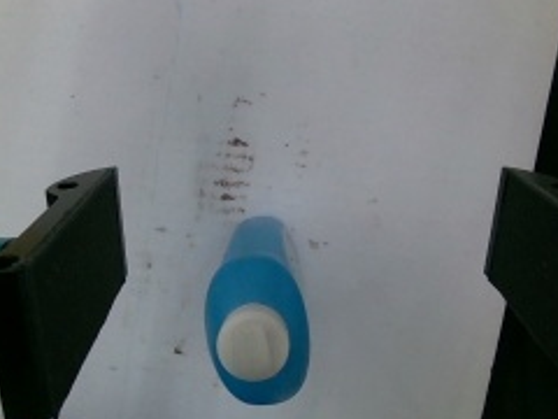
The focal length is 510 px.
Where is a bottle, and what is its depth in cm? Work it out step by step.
Position in the image: (259, 310)
Opposite edges: (205, 310), (305, 310)
Size in the image = 305 - 205 = 100 px
True size ≈ 4.9 cm
Distance = focal length * true size / size in the image = 510 * 4.9 / 100 = 25.0 cm
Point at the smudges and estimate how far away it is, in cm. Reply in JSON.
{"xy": [235, 171], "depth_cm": 41.6}
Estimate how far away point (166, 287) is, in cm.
42.3
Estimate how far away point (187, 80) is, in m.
0.41
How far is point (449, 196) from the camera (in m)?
0.41
